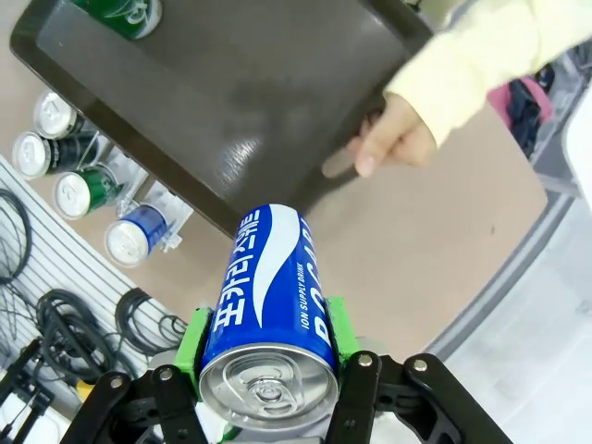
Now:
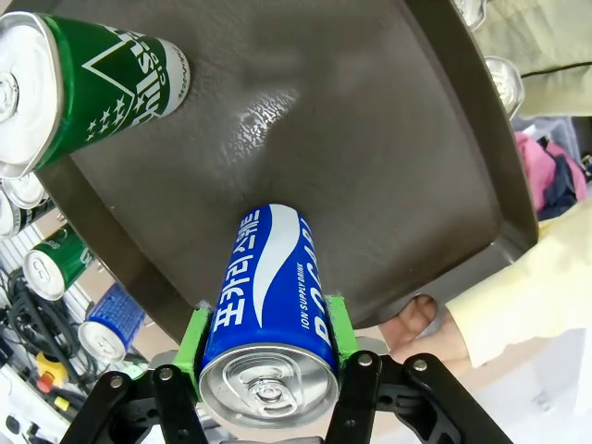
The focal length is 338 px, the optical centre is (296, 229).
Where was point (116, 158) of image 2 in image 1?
[123, 79]
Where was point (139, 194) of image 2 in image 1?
[142, 98]
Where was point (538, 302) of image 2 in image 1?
[452, 67]
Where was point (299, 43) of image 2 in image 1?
out of view
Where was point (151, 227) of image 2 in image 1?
[154, 119]
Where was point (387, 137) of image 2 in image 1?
[296, 12]
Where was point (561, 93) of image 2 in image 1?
out of view
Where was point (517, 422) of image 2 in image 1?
[569, 337]
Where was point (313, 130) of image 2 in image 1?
[247, 21]
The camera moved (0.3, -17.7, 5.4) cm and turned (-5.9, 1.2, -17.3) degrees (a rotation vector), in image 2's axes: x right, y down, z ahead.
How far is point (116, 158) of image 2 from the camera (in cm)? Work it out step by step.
In image 1: (123, 79)
Lens distortion: too large to triangulate
Depth ≈ 21.1 cm
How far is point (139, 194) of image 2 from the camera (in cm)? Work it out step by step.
In image 1: (142, 98)
Lens distortion: too large to triangulate
Depth ≈ 22.4 cm
